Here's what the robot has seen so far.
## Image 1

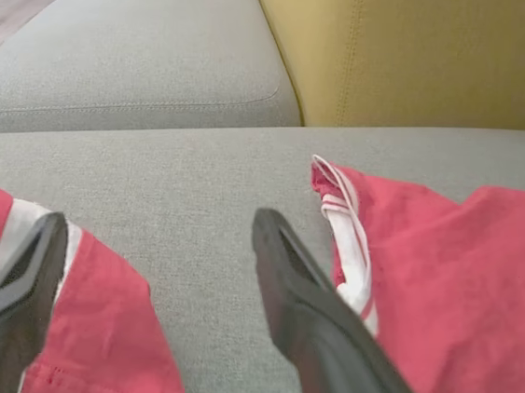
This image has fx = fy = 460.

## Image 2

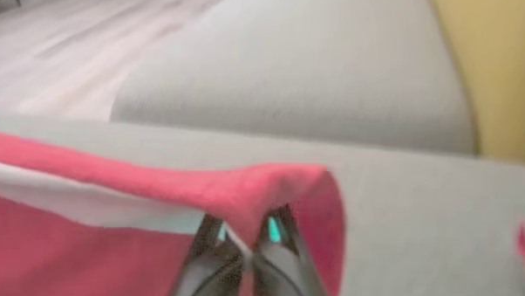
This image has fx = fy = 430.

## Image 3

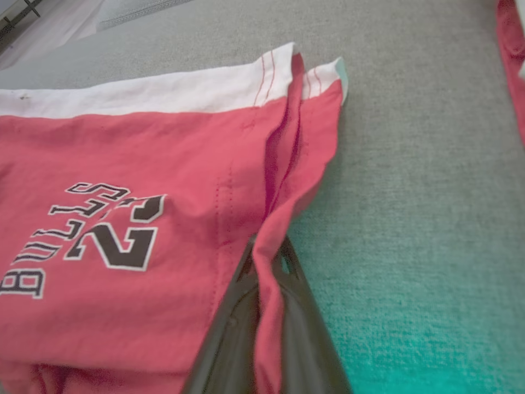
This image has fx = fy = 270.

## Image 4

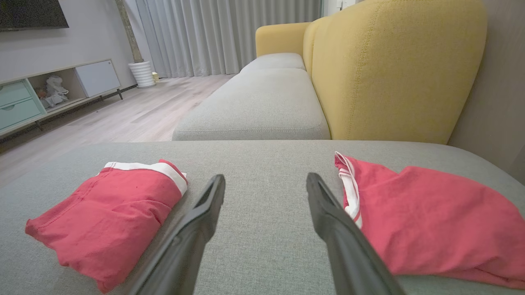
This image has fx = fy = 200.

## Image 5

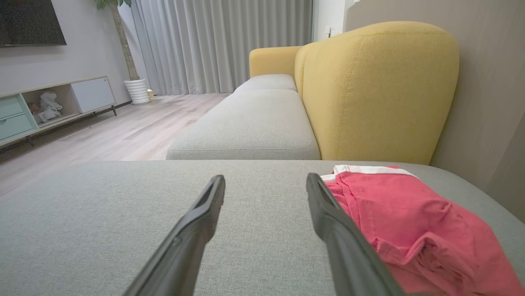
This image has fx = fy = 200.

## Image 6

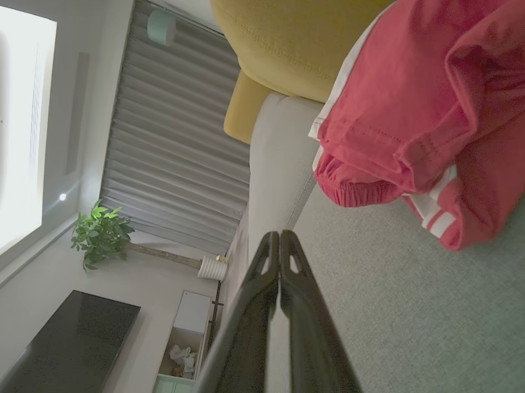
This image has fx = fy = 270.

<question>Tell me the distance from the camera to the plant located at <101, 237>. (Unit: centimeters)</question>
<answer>334.8cm from the camera.</answer>
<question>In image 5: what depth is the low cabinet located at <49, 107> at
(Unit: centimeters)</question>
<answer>Estimated at 199.6cm.</answer>
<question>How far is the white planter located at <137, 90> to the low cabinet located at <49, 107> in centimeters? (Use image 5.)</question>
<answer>Roughly 130.9cm in a straight line.</answer>
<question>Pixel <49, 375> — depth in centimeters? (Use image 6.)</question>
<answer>Estimated at 209.5cm.</answer>
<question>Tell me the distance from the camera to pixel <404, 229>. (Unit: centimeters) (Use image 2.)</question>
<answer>I'd estimate 32.2cm.</answer>
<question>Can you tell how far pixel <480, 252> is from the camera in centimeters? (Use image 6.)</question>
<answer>Roughly 14.2cm.</answer>
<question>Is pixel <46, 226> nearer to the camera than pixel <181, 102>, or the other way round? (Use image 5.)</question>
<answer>Pixel <46, 226> is closer to the camera.</answer>
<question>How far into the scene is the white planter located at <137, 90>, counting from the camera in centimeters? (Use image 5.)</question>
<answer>Around 315.1cm.</answer>
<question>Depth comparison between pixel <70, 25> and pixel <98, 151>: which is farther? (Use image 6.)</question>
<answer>My answer is pixel <98, 151>.</answer>
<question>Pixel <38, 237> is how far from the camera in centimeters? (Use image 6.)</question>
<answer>It's about 336.5cm away.</answer>
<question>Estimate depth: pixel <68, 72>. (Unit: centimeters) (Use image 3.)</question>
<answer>25.4cm.</answer>
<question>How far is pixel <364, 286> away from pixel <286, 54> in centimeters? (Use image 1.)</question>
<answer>Estimated: 64.9cm.</answer>
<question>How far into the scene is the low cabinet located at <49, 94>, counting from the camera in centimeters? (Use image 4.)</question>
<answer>The depth is 197.6cm.</answer>
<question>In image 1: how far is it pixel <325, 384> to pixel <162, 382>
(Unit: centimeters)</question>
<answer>Best guess: 15.3cm.</answer>
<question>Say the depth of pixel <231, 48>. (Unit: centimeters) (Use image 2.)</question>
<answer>Its depth is about 74.4cm.</answer>
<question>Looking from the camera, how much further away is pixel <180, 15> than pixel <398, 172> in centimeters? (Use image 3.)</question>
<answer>Around 15.5cm deeper.</answer>
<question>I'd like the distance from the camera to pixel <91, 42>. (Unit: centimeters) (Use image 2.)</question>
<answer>Estimated at 200.2cm.</answer>
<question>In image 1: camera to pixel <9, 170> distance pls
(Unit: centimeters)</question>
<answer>Roughly 37.9cm.</answer>
